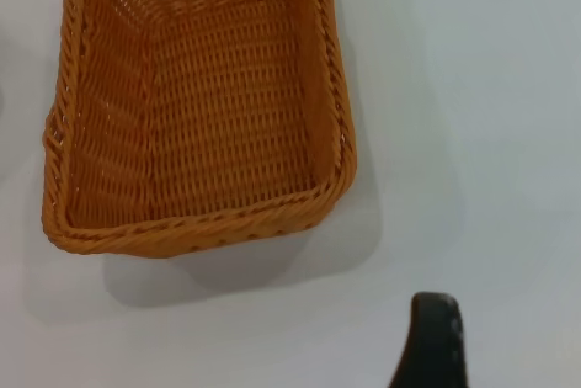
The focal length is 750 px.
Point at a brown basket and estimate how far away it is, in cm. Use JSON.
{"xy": [198, 133], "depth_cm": 60.0}
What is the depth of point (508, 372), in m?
0.467
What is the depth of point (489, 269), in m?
0.505
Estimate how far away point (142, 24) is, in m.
0.667
